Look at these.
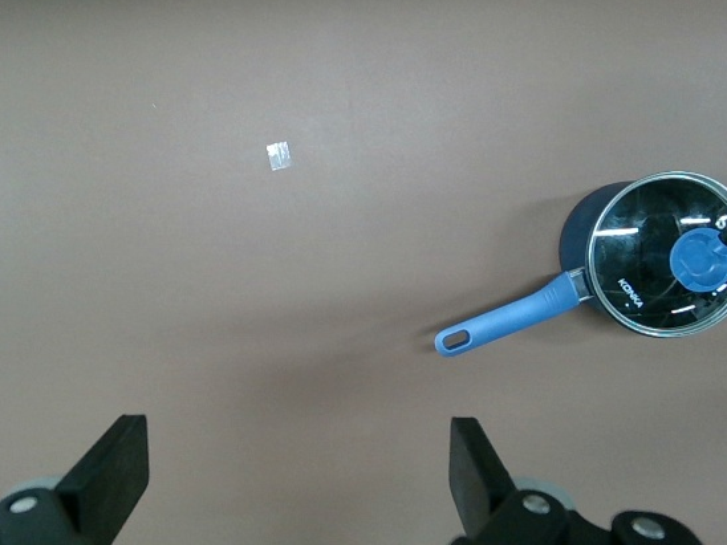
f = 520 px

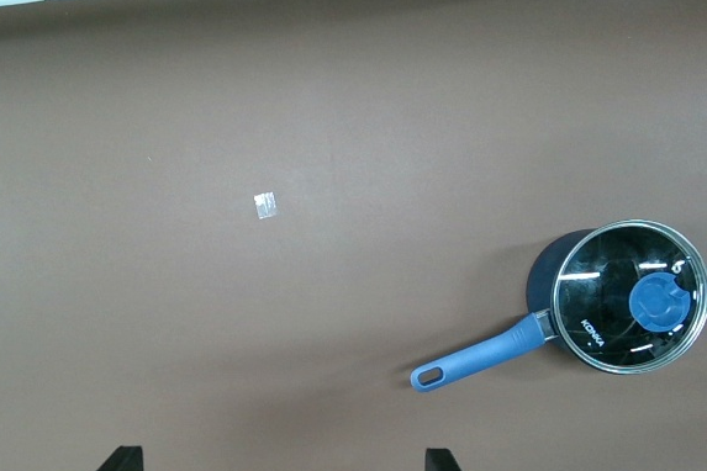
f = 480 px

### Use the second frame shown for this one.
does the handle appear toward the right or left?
right

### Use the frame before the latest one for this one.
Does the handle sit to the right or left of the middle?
right

